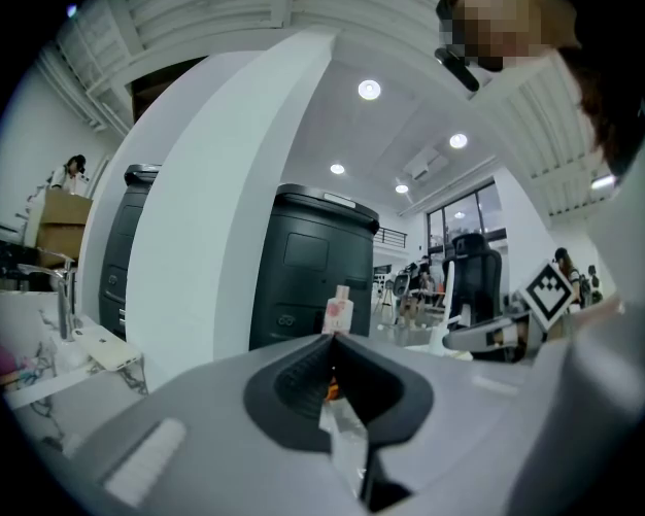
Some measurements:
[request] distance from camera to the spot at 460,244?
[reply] Approx. 91.6 centimetres.
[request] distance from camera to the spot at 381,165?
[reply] Approx. 473.3 centimetres.
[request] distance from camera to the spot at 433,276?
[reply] Approx. 506.7 centimetres.
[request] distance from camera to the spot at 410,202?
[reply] Approx. 596.2 centimetres.
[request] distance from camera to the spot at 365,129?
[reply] Approx. 365.9 centimetres.
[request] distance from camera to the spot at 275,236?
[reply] Approx. 54.3 centimetres.
